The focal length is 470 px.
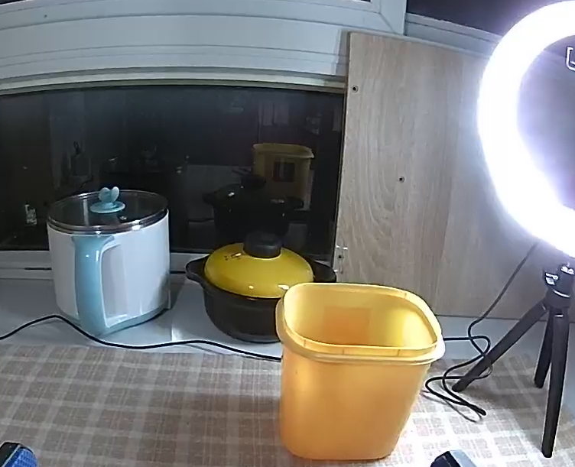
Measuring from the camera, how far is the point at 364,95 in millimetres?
628

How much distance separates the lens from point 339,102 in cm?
71.8

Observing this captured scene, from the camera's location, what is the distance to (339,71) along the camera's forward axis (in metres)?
0.641

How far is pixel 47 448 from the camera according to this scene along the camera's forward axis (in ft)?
1.220

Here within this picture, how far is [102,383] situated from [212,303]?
0.171 meters

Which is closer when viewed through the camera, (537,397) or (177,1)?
(537,397)

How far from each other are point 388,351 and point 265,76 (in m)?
0.446

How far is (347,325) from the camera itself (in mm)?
461

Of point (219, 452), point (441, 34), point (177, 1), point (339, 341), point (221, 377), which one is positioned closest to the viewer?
point (219, 452)

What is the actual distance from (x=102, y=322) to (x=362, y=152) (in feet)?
1.347

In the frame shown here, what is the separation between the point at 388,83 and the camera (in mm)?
626

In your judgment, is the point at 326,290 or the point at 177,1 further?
the point at 177,1

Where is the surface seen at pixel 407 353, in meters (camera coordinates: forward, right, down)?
(0.356, 0.096, 0.091)

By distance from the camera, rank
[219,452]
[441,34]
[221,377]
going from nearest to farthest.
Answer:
[219,452], [221,377], [441,34]

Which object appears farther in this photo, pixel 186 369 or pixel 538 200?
pixel 186 369

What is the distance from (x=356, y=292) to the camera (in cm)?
45.3

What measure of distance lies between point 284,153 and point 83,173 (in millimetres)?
327

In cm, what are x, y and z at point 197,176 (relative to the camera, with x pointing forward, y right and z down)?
(74.3, -14.1, -9.3)

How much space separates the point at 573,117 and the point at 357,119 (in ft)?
1.243

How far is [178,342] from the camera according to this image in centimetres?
56.9

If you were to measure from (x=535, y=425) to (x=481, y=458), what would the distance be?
0.362 feet

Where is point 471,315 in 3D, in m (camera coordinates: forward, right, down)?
(0.722, 0.303, 0.122)

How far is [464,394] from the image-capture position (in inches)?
20.71
